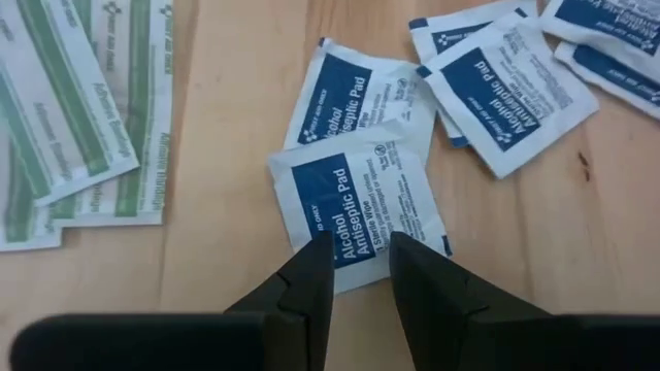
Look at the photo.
how far away is the spot at x=359, y=35 from the strips located at x=93, y=124
No need to be exact.
They're about 4 inches apart.

what is distance of the spot at x=361, y=327 to the camera
No need to be exact.
4 inches or so.

Can you tell how far the strips located at x=93, y=124 is from the camera? No need to be exact.
Around 5 inches.

Depth to the spot at x=359, y=35, please. No need to be exact.
Estimated at 5 inches.

So how far away from us is the spot at x=17, y=133 in this picture? No need to be exact.
I'd estimate 5 inches.

Tell me how far into the scene the spot at x=465, y=98 sits, measured from the camera. No need to be exact.
That's 5 inches.

